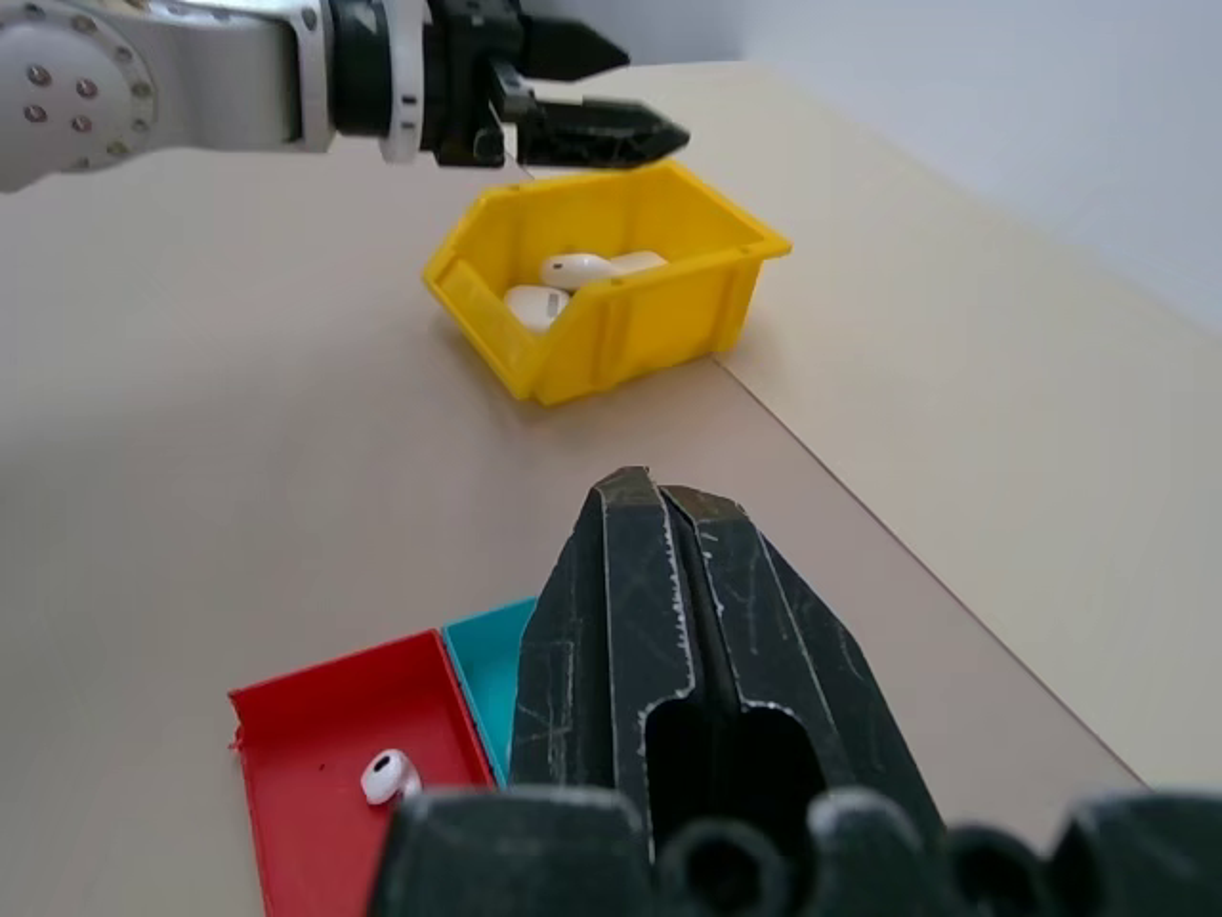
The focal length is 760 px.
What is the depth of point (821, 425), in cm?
43.8
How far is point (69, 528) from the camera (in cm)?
32.5
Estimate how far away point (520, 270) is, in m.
0.466
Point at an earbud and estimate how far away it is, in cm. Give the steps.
Position in the image: (392, 774)
Opposite edges: (362, 783), (413, 767)
Span in pixels = √((413 − 362)² + (783 − 767)²) = 53 px
Actual span ≈ 1.7 cm
Depth = focal length × actual span / span in pixels = 760 × 1.7 / 53 = 24.4 cm
